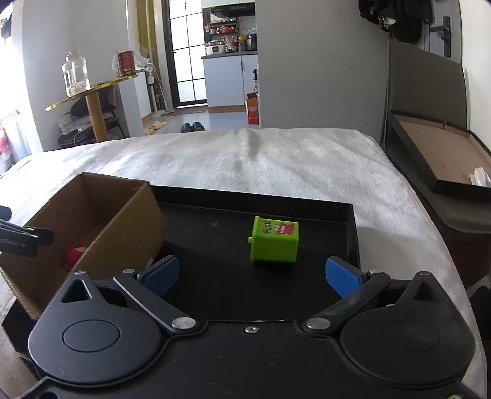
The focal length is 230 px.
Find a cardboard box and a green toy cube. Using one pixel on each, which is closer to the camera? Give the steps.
Cardboard box: pixel (92, 215), depth ≈ 28.7 cm
Green toy cube: pixel (274, 239), depth ≈ 21.8 cm
Comparison: 21.8 < 28.7
Closer: green toy cube
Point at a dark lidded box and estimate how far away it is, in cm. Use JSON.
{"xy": [445, 153], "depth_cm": 43.1}
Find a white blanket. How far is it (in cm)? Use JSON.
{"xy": [276, 163], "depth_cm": 45.6}
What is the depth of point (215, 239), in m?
0.280
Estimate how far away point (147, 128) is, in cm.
217.0
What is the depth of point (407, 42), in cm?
74.2
